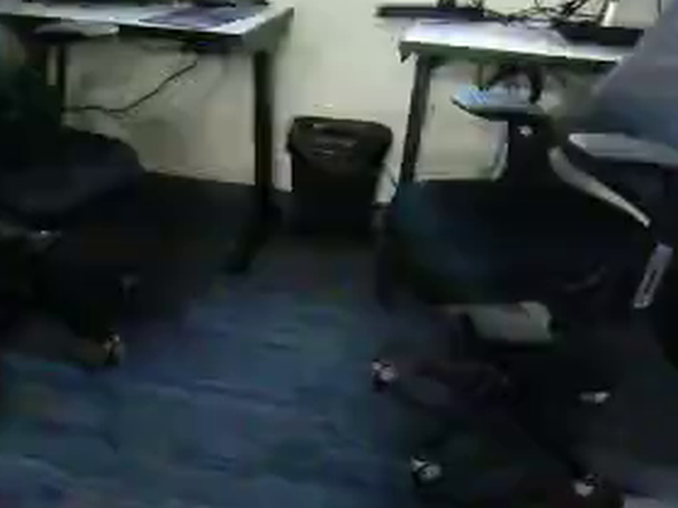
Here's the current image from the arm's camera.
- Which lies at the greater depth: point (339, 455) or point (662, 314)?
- point (662, 314)
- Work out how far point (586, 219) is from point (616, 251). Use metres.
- 0.15 m
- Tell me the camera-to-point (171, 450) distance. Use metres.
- 1.30 m
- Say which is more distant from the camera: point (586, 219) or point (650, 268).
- point (586, 219)
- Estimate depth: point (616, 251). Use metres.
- 1.14 m
